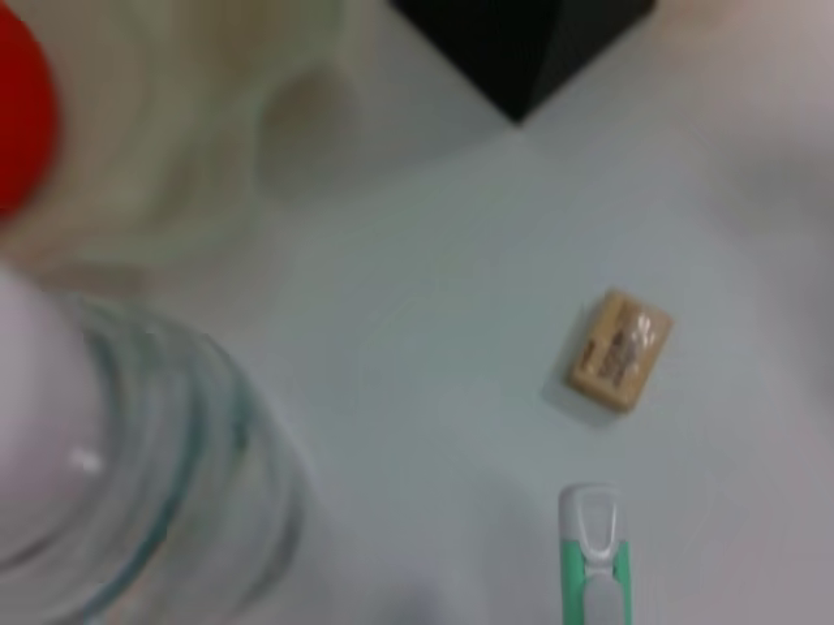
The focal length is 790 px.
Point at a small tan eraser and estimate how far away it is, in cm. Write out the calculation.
Position in the image: (622, 350)
Opposite edges: (595, 400), (643, 301)
Size in pixels = sqrt((643 - 595)^2 + (400 - 301)^2) = 110 px
Actual size ≈ 3.6 cm
Depth = focal length * actual size / size in pixels = 790 * 3.6 / 110 = 25.9 cm
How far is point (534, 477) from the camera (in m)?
0.249
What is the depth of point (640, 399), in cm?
25.8
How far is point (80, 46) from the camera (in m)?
0.274
